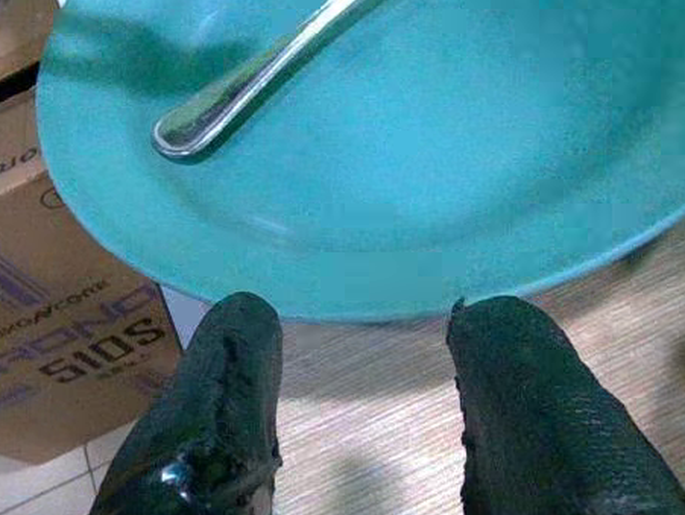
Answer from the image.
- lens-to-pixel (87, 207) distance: 168 millimeters
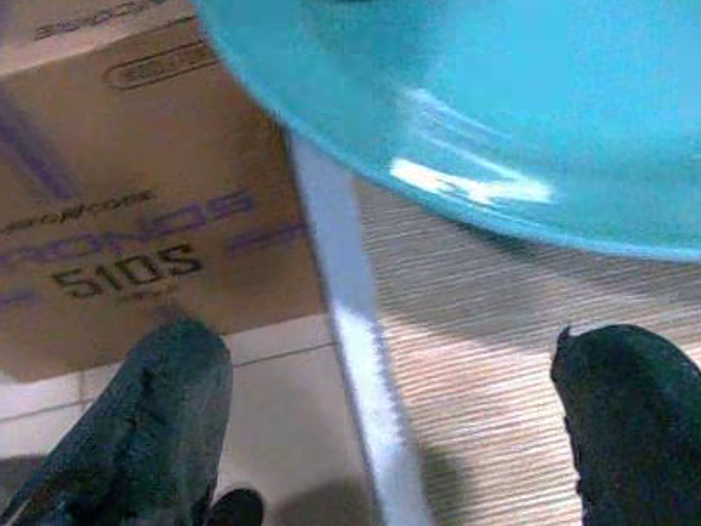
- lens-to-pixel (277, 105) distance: 150 millimeters
